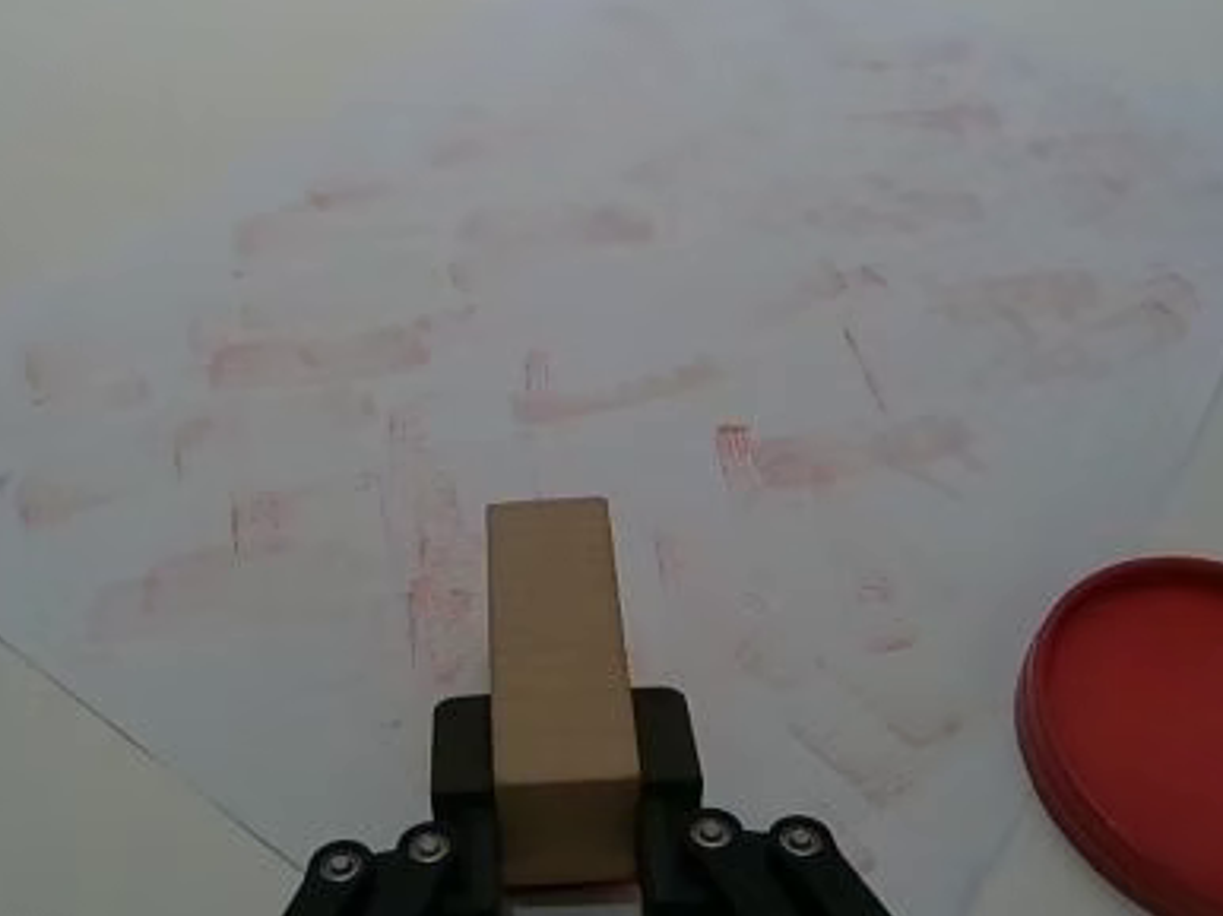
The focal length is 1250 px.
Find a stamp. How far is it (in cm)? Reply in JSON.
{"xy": [559, 651], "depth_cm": 16.9}
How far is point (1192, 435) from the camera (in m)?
0.244
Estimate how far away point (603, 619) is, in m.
0.172
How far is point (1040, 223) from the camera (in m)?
0.289
